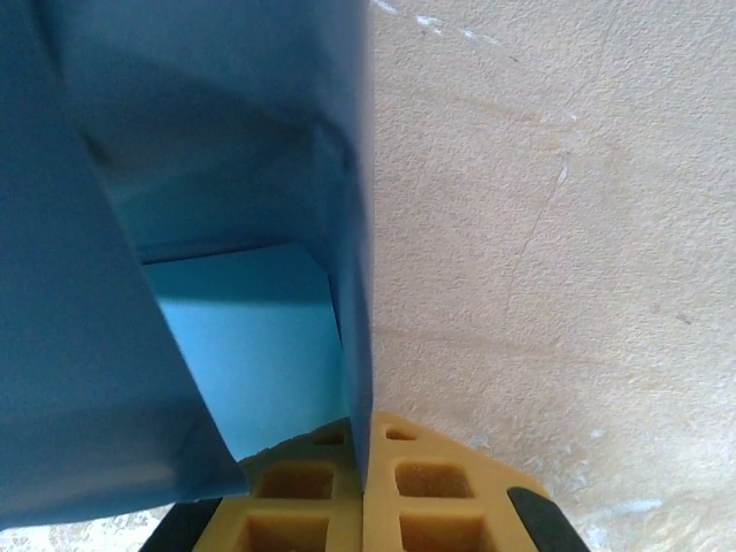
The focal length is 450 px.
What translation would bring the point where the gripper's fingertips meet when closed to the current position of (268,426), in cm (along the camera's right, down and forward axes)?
(-2.1, -0.2, 0.1)

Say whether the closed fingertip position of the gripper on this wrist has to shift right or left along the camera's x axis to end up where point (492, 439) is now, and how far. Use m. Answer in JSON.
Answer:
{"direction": "right", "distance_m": 0.027}

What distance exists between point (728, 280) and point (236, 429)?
0.107m

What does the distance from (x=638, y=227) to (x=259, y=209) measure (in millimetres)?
77

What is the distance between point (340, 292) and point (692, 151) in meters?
0.076

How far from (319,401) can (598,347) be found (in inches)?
2.36

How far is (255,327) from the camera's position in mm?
92

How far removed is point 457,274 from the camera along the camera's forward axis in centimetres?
9.3

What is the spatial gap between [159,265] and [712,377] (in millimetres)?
118

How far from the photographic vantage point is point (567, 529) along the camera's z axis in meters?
0.055

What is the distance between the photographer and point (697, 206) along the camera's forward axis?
91mm

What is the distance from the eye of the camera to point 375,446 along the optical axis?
0.077 m

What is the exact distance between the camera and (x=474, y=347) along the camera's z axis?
9.5 cm

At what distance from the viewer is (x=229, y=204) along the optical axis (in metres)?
0.088

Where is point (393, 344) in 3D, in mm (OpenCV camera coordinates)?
(6, 15, 95)

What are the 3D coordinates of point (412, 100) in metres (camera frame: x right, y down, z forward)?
(0.009, -0.034, 0.088)

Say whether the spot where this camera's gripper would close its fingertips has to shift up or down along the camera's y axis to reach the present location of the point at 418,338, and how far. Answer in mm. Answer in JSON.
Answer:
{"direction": "up", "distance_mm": 20}

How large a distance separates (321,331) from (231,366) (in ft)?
0.066

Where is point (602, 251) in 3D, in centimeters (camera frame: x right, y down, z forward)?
(4.9, -0.5, 9.2)

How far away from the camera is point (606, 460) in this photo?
0.098 meters

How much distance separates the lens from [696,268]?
0.304 ft

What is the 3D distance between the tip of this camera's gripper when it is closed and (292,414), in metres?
0.017
